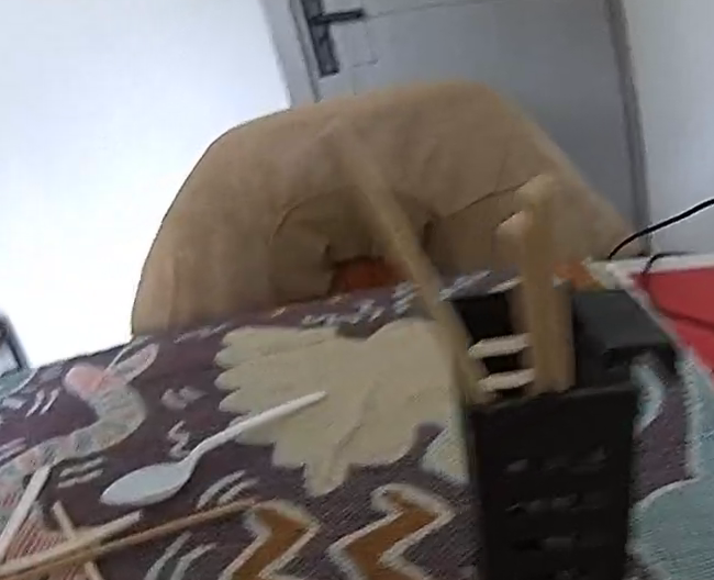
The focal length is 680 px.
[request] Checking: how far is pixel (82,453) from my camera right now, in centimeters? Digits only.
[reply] 43.3
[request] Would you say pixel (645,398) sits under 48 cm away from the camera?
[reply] yep
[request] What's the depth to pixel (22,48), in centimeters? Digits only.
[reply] 164.5
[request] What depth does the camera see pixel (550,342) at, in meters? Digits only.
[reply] 0.151
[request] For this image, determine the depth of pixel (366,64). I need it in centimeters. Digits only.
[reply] 166.9
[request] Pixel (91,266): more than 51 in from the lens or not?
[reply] yep
